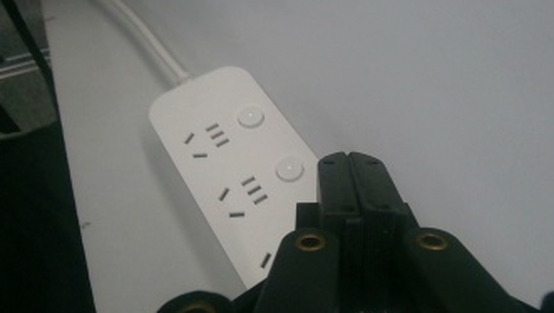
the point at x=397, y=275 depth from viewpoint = 69 mm.
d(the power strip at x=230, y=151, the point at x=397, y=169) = 108 mm.
